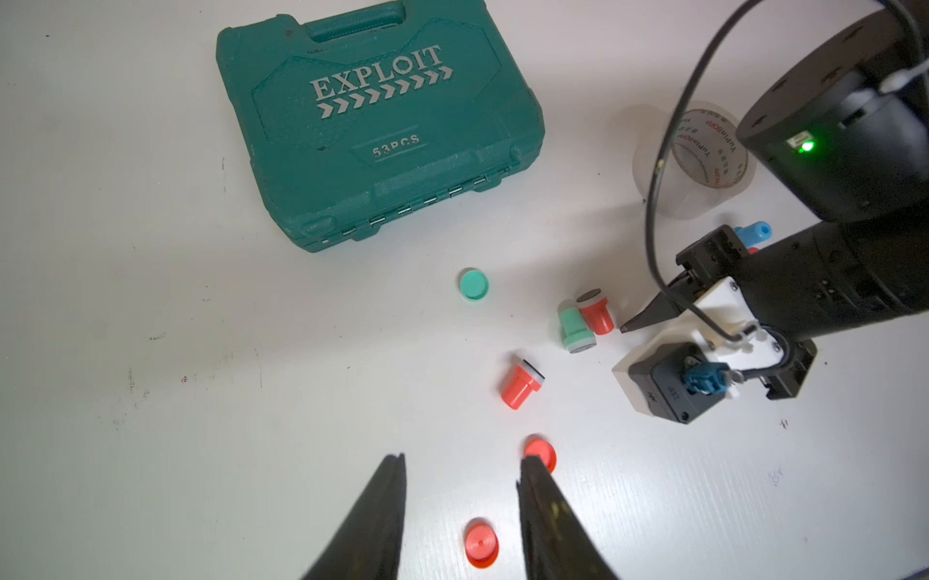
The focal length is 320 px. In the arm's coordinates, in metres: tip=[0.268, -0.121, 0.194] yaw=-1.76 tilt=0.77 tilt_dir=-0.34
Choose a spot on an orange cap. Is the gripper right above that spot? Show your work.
Orange cap: at (482, 546)
Spot straight below the gripper: (433, 420)
Gap right in the picture ≈ 0.040 m
Gap up in the picture ≈ -0.087 m
Picture right, in the arm's axes = (cos(yaw), sin(yaw)) = (cos(-1.76), sin(-1.76)) = (-0.188, -0.982)
Picture up, in the arm's axes = (-sin(yaw), cos(yaw)) = (0.982, -0.188)
Move = gap right × picture right + gap up × picture up = 0.040 × (-0.188, -0.982) + (-0.087) × (0.982, -0.188) = (-0.093, -0.023) m
Target = tip + move = (0.268, -0.121) + (-0.093, -0.023) = (0.175, -0.144) m
Distance to move = √((-0.093)² + (-0.023)²) = 0.096 m
Lined up (within 0.02 m)? 0.096 ≥ 0.02, so no
